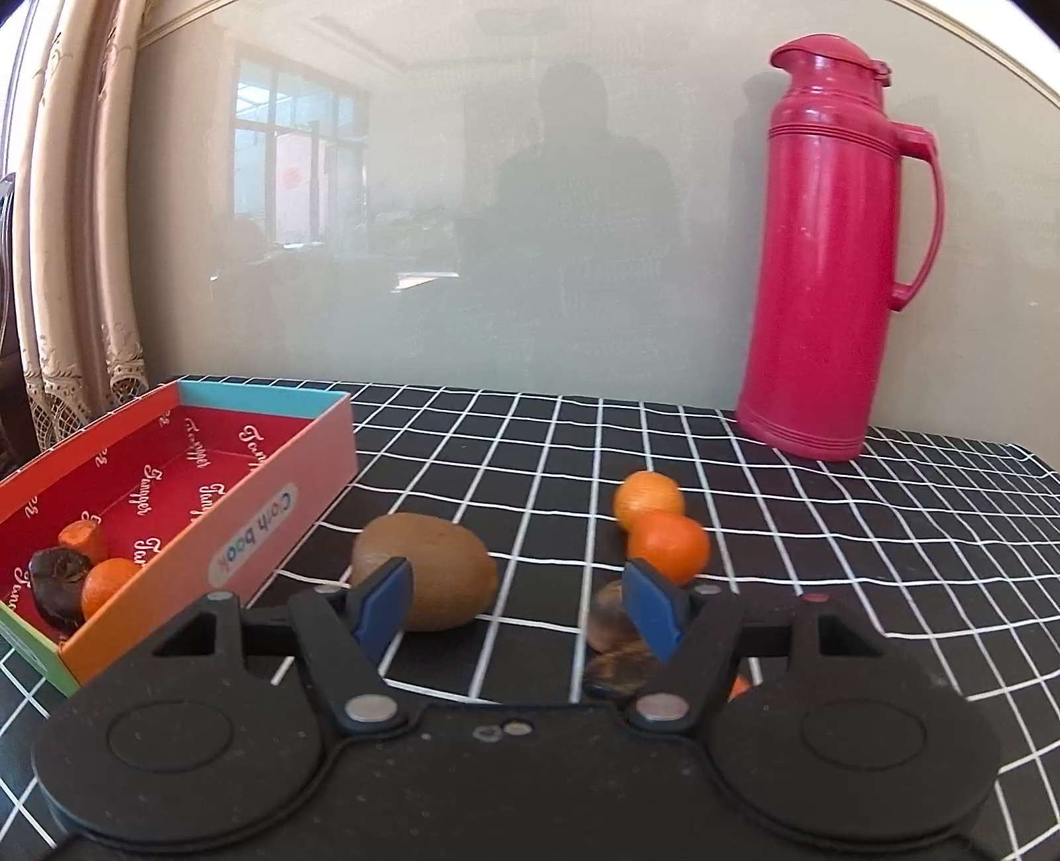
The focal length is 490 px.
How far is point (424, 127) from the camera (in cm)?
41.4
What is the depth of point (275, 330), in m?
0.526
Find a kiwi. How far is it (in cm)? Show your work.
Pixel: (454, 572)
Edges: (369, 523), (478, 613)
Span in pixels = √((478 − 369)² + (613 − 523)²) = 141 px
True span ≈ 5.7 cm
Distance from the camera = focal length × true span ÷ span in pixels = 490 × 5.7 ÷ 141 = 19.8 cm
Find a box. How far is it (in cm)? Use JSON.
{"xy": [200, 482], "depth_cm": 28.8}
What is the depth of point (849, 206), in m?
0.284
